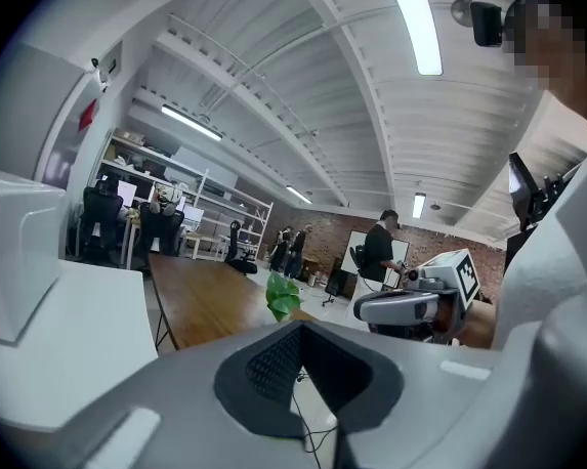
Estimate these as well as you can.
| viewer distance to the spot at x=382, y=249 | 1.56 m |
| the spot at x=376, y=171 distance from viewpoint | 2.85 m |
| the spot at x=339, y=178 distance from the spot at x=231, y=117 | 2.76 m |
| camera depth of the spot at x=172, y=142 | 3.02 m |
| estimated depth of the spot at x=277, y=167 | 4.25 m |
| the spot at x=348, y=269 observed depth | 3.11 m |
| which farther the spot at x=231, y=117 vs the spot at x=339, y=178 | the spot at x=339, y=178 |
| estimated 3D distance, the spot at x=348, y=269 to the spot at x=382, y=249 | 1.67 m |
